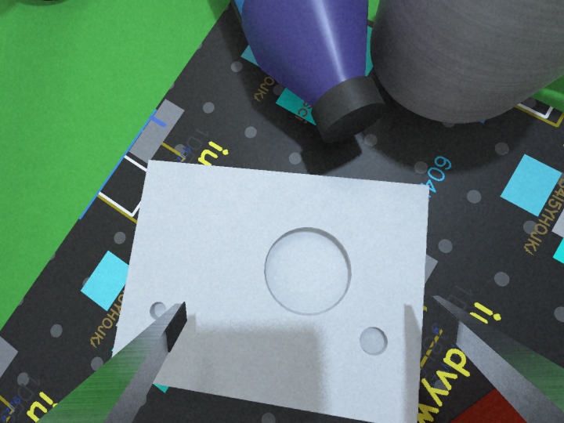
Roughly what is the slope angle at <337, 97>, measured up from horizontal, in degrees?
23
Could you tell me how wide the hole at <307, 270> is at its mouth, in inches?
1.6
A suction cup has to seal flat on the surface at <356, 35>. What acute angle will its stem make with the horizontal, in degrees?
46
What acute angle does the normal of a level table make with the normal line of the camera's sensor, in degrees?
9
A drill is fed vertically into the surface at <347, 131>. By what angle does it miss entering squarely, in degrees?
90
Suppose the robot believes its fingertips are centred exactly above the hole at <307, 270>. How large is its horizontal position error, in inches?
0.5
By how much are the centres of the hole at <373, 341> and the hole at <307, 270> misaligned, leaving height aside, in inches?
1.7
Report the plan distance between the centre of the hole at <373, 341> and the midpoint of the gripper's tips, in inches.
1.4
